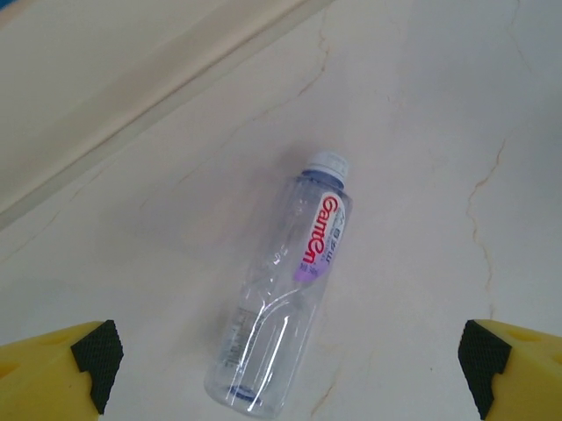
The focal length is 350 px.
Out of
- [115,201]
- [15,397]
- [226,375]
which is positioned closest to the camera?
[15,397]

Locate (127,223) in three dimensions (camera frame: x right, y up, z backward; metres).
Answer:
(-0.137, -0.012, -0.306)

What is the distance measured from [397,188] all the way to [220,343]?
18.5cm

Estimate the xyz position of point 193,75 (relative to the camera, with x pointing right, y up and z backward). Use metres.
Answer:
(-0.089, 0.136, -0.349)

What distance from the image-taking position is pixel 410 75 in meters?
0.307

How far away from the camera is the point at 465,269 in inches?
9.93

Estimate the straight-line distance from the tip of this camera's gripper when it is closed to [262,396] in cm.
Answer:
16.0

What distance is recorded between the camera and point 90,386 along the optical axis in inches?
3.25

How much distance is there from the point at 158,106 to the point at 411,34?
0.826ft

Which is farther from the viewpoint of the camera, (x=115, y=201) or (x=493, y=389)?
(x=115, y=201)

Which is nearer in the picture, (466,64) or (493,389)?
(493,389)

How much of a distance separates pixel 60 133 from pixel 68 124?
13mm

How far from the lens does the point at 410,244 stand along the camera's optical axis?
0.865 ft

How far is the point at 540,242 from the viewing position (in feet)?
0.820

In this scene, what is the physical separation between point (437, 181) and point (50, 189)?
0.355m

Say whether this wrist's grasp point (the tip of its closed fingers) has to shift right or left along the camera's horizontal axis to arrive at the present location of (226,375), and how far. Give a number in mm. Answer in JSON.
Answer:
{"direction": "left", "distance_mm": 36}

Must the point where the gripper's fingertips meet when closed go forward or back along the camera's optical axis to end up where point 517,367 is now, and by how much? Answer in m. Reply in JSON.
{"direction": "back", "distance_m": 0.023}

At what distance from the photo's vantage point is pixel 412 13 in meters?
0.327

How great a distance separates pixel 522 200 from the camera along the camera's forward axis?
0.855 ft

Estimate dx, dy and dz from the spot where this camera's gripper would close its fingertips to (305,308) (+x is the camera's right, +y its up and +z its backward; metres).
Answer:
(0.015, -0.034, -0.148)

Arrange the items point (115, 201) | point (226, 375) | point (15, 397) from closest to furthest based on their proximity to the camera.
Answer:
point (15, 397), point (226, 375), point (115, 201)

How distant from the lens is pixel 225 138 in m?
0.317

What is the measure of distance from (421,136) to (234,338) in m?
0.217

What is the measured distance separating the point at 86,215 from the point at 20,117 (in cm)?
9.6

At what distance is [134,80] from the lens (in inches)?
12.73

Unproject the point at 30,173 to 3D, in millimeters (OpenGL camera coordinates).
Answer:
(-244, 36, -332)

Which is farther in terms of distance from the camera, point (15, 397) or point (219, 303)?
point (219, 303)
